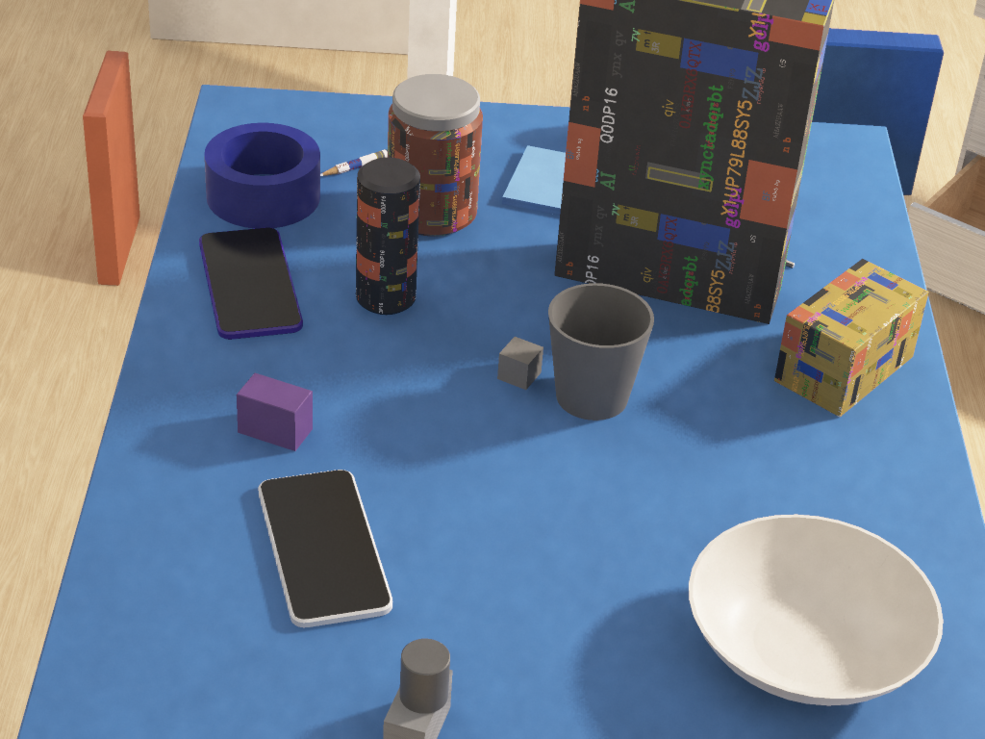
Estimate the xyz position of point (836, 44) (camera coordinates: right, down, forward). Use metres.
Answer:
(0.562, -0.530, 3.148)

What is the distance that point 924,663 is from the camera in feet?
4.38

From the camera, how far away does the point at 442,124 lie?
1703mm

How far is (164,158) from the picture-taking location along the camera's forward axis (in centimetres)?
329.5

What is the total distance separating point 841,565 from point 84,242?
1.92 m

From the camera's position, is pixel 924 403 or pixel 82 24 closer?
pixel 924 403

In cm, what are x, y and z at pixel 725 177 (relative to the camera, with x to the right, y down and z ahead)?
(19.7, -16.2, 162.7)

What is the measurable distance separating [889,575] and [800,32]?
17.12 inches

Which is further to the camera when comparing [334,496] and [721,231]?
[721,231]

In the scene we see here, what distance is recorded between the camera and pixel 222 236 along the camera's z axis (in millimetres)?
1749

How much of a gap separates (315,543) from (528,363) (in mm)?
261

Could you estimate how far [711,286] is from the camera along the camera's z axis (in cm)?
169.8

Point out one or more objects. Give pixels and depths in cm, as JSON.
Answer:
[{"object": "box", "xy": [850, 337], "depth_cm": 157.8}, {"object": "cup", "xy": [595, 368], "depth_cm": 154.3}]

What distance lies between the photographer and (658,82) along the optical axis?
1592 millimetres

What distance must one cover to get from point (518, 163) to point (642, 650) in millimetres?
644

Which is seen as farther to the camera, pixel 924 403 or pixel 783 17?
pixel 924 403

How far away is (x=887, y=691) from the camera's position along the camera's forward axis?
1315 millimetres

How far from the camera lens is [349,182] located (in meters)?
1.84
